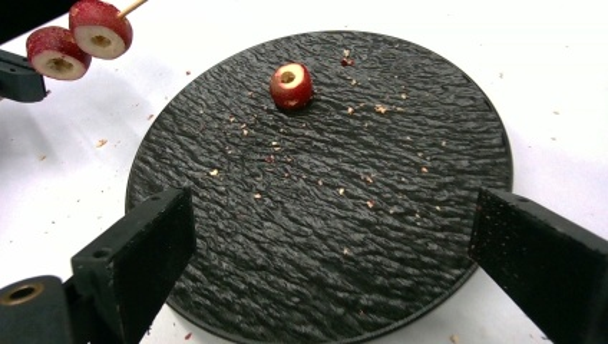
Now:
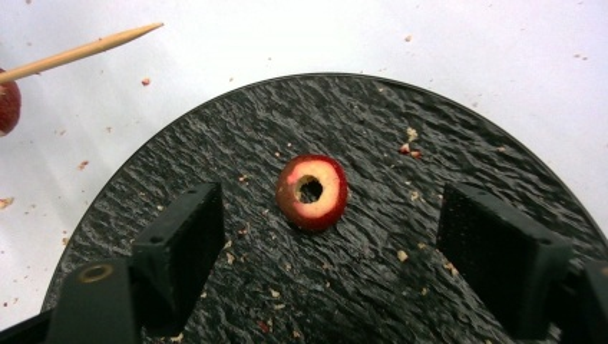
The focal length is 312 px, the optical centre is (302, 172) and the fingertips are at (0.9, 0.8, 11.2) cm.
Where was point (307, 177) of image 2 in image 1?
[286, 73]
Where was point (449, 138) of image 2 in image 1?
[368, 50]
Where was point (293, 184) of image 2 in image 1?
[278, 76]
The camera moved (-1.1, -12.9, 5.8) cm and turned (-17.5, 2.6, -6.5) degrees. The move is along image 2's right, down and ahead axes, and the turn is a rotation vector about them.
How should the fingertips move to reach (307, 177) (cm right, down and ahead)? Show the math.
Same point in image 1: (286, 73)
Lens distortion: small
Without the rotation = (286, 73) rotated by (17.5, -2.6, 6.5) degrees = (287, -50)
Parallax in y = -50 - 177 = -227 px
Pixels from centre = -50 - 172 = -222 px
Depth = (focal length × move down - pixels from centre × move ahead) / parallax = (312 × (-12.9) - (-222) × 5.8) / (-227) = (-4024.8 - (-1287.6)) / (-227) = -2737.2 / (-227) = 12.1 cm
Right of the camera = (x - centre x) × depth / focal length = (307 - 302) × 12.1 / 312 = 0.2 cm
Down from the camera = (y - centre y) × depth / focal length = (177 - 172) × 12.1 / 312 = 0.2 cm
Offset = (right, down, depth) - fingertips = (0.2, 0.2, 12.1) - (0.9, 0.8, 11.2) = (-0.7, -0.6, 0.9) cm
Would closing now pinch that exact spot? maybe
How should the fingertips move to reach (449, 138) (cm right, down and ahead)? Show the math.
Same point in image 1: (368, 50)
Lens distortion: small
Without the rotation = (368, 50) rotated by (17.5, -2.6, 6.5) degrees = (386, -67)
Parallax in y = -67 - 138 = -205 px
Pixels from centre = -67 - 172 = -239 px
Depth = (focal length × move down - pixels from centre × move ahead) / parallax = (312 × (-12.9) - (-239) × 5.8) / (-205) = (-4024.8 - (-1386.2)) / (-205) = -2638.6 / (-205) = 12.9 cm
Right of the camera = (x - centre x) × depth / focal length = (449 - 302) × 12.9 / 312 = 6.1 cm
Down from the camera = (y - centre y) × depth / focal length = (138 - 172) × 12.9 / 312 = -1.4 cm
Offset = (right, down, depth) - fingertips = (6.1, -1.4, 12.9) - (0.9, 0.8, 11.2) = (5.2, -2.2, 1.7) cm
Would closing now pinch that exact spot? no
